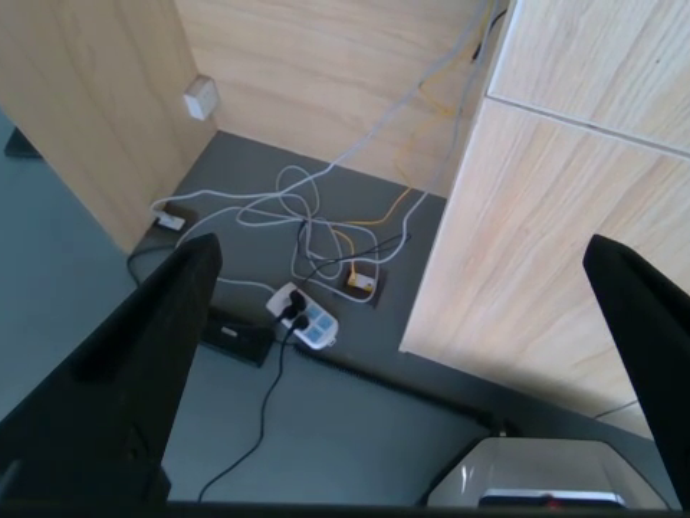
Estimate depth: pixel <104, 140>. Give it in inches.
37.6
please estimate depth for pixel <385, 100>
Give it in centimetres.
100.5
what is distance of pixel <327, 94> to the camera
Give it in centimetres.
105.3
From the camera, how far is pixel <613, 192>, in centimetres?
45.1
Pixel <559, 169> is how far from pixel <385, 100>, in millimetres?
618
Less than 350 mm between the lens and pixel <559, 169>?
no
